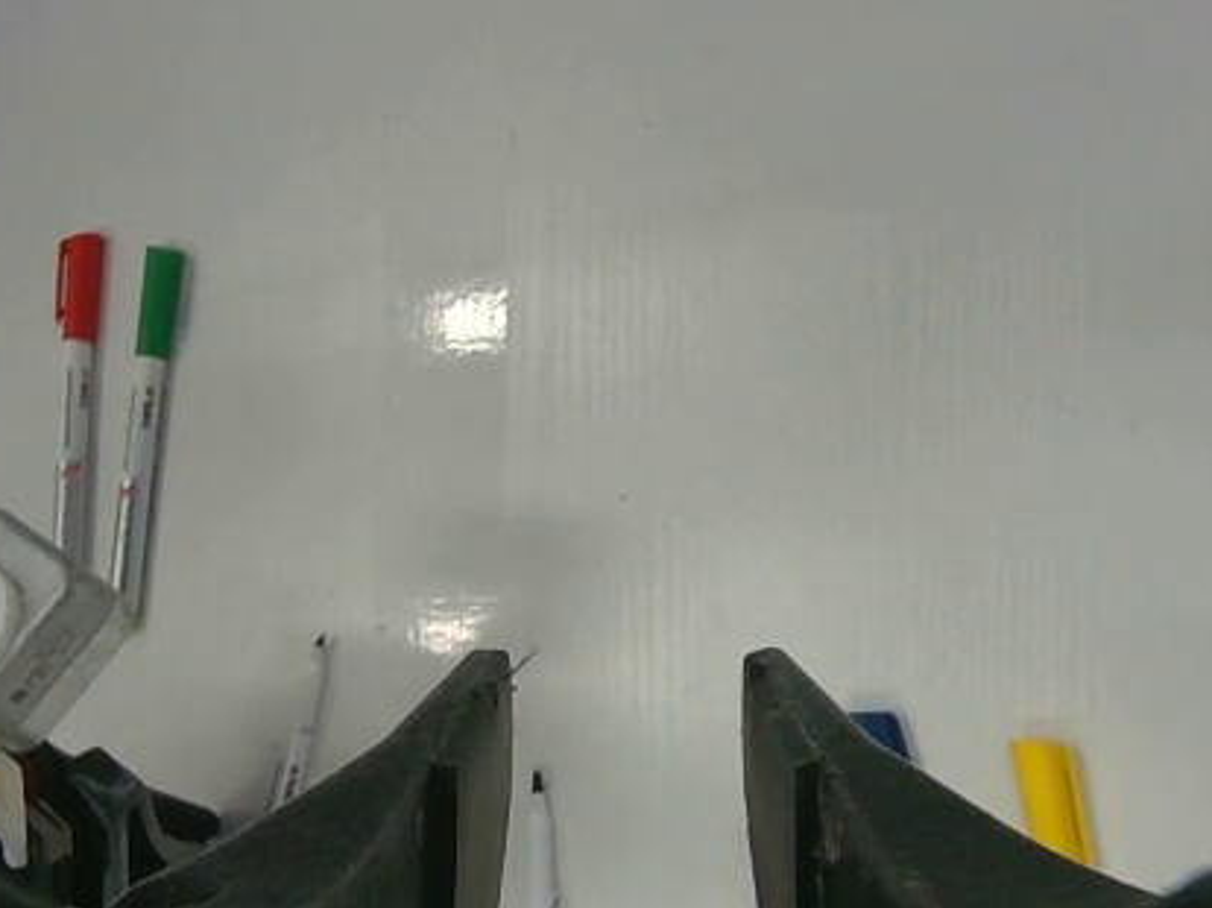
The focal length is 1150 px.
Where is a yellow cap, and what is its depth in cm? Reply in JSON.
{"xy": [1046, 763], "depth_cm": 28.7}
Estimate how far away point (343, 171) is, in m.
0.394
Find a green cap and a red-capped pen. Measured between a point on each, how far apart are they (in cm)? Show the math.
Green cap: at (162, 279), depth: about 41.6 cm
Red-capped pen: at (83, 250), depth: about 43.1 cm
Difference in the image plane: about 3.9 cm
Depth difference = 43.1 - 41.6 = 1.5 cm
Straight-line distance = sqrt(difference in the image plane^2 + depth difference^2) = sqrt(3.9^2 + 1.5^2) = 4.2 cm
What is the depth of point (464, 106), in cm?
37.6
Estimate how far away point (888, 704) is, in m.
0.310
